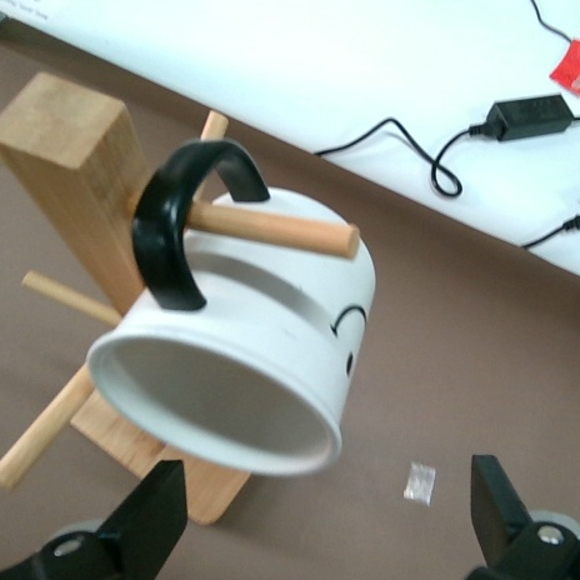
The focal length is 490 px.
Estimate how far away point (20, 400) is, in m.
0.393
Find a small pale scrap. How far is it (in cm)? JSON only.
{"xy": [423, 474], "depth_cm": 42.7}
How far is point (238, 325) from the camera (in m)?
0.149
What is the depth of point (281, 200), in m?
0.192
